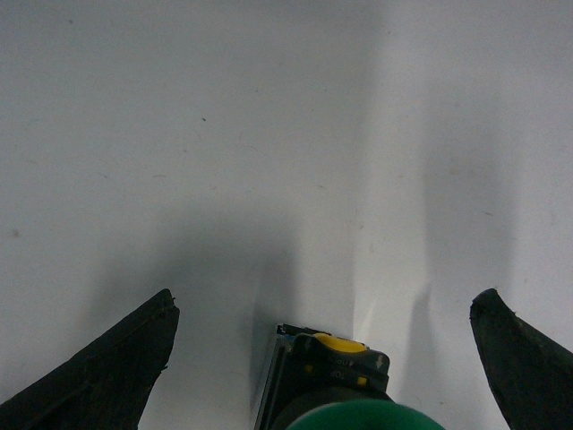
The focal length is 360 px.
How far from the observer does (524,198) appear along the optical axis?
142mm

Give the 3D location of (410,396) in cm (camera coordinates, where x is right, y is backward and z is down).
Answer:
(4.1, -12.4, 6.1)

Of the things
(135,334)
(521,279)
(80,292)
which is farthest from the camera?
(521,279)

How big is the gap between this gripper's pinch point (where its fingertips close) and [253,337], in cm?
3.2

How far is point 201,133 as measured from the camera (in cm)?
12.8

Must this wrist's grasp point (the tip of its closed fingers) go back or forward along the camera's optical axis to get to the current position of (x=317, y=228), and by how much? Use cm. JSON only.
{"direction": "forward", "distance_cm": 2.7}

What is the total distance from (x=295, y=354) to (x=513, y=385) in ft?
0.178

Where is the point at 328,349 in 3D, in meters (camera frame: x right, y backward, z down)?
(0.010, -0.101, 0.037)

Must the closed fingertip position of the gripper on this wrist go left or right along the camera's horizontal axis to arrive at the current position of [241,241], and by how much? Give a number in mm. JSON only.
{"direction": "left", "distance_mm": 26}

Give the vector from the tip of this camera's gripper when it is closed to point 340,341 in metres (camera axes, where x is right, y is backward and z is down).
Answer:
(0.005, -0.001, 0.012)

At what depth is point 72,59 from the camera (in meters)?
0.127

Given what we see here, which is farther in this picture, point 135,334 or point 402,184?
point 402,184

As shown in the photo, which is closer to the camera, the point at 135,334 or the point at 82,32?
the point at 135,334

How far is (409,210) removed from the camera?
0.441ft

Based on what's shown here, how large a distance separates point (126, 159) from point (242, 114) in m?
0.043

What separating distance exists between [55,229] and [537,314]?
6.91 inches

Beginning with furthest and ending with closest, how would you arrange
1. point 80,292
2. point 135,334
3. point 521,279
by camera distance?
point 521,279, point 80,292, point 135,334

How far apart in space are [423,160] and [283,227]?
0.061m

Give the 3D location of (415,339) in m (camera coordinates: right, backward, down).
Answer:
(0.044, -0.127, 0.043)

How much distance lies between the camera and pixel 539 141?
14.7 cm

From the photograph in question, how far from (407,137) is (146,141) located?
0.317 feet

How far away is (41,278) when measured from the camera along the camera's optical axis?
11.6 cm

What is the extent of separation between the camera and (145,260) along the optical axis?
0.393ft

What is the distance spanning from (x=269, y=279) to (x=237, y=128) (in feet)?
0.181

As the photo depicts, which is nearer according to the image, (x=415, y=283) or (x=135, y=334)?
(x=135, y=334)

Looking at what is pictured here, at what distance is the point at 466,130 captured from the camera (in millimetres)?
142

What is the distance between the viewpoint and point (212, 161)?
0.127 meters
